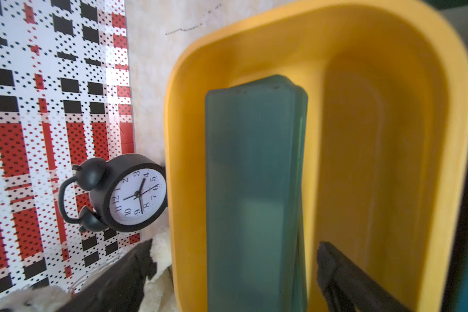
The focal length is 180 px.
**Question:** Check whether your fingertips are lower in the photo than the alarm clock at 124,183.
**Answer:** Yes.

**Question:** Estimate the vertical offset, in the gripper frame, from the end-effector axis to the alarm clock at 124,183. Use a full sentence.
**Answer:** The gripper's vertical error to the alarm clock at 124,183, expressed in its own frame, is 41 millimeters down.

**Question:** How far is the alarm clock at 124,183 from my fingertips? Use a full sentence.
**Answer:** Right now, the alarm clock at 124,183 is 177 millimeters from the gripper tips.

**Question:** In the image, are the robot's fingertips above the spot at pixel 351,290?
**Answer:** Yes.

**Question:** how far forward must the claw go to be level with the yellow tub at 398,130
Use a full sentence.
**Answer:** Along the gripper's pointing direction, the yellow tub at 398,130 lies ahead of the fingertips by 36 millimeters.

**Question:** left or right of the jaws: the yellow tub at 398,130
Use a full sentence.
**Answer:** Measured against the claw, the yellow tub at 398,130 lies right.

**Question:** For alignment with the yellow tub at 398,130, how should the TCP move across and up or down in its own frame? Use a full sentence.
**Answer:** The in-plane displacement from the gripper axis to the yellow tub at 398,130 amounts to 97 millimeters right and 51 millimeters up.

